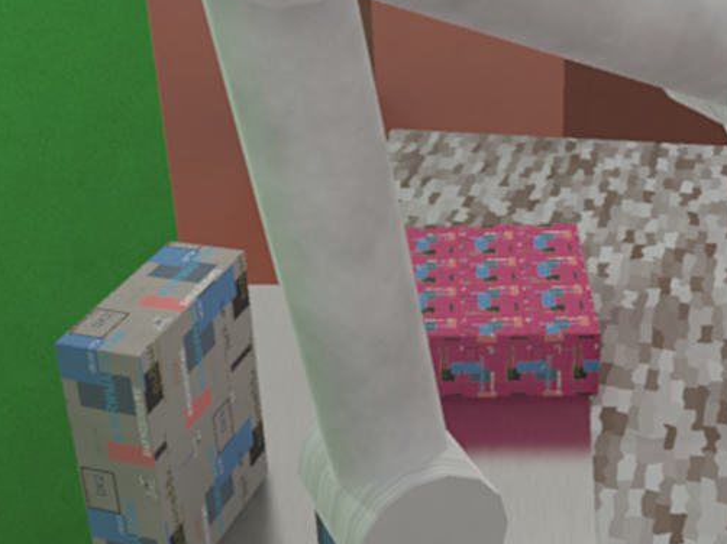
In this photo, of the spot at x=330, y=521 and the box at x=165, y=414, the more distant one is the box at x=165, y=414.
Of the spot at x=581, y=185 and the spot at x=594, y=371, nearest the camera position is the spot at x=594, y=371.
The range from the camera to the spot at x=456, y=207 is 148.9 cm.
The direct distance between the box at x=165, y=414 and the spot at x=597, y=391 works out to 42.7 cm.
